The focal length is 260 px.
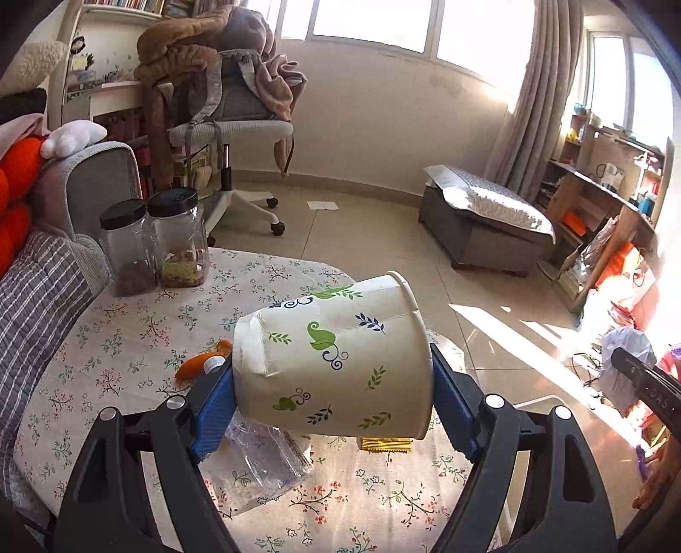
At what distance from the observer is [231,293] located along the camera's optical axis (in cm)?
42.2

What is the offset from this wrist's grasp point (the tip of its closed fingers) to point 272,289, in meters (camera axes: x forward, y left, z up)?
(0.323, 0.111, 0.022)

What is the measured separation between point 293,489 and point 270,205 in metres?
1.356

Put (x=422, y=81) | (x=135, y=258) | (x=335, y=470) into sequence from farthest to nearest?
(x=422, y=81)
(x=135, y=258)
(x=335, y=470)

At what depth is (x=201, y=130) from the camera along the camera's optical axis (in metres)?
0.684

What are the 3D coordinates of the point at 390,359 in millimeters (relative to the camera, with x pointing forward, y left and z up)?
(96, -21, -30)

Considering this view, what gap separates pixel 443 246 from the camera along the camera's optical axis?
130.9cm

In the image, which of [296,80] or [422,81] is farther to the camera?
[422,81]

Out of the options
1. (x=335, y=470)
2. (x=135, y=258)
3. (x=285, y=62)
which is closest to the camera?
(x=335, y=470)

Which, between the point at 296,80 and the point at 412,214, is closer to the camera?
the point at 296,80

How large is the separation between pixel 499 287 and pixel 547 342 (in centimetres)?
36.2

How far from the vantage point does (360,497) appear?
8.05 inches

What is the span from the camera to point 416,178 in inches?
64.68

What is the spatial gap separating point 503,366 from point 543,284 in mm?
883

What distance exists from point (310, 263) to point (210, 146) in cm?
149.0

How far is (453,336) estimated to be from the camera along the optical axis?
2.585 feet

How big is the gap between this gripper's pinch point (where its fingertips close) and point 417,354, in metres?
0.048

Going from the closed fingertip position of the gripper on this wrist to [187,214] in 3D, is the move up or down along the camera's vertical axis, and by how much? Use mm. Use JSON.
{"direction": "up", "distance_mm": 145}

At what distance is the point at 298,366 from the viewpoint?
9.5 centimetres

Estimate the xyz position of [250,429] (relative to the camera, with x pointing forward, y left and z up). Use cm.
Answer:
(25.6, 9.8, -16.9)

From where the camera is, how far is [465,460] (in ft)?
0.768

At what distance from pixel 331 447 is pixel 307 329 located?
0.219 meters

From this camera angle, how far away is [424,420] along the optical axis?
0.090 m

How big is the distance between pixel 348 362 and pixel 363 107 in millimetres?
1735

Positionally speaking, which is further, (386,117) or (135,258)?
(386,117)

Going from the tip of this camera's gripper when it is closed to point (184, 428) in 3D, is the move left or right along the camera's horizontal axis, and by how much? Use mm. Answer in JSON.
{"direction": "left", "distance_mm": 46}

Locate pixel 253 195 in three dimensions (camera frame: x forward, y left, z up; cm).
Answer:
(124.2, 42.0, 44.3)
